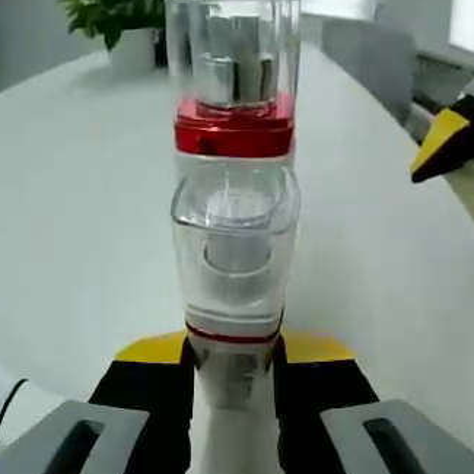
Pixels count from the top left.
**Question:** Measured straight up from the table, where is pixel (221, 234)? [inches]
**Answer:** roughly 4.6 inches

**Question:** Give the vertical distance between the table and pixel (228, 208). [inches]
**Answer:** roughly 4.7 inches

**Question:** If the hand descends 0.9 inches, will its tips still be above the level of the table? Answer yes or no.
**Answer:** yes

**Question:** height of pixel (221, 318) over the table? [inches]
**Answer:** roughly 3.6 inches

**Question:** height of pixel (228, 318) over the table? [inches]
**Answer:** roughly 3.6 inches

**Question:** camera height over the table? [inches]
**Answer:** roughly 6.3 inches

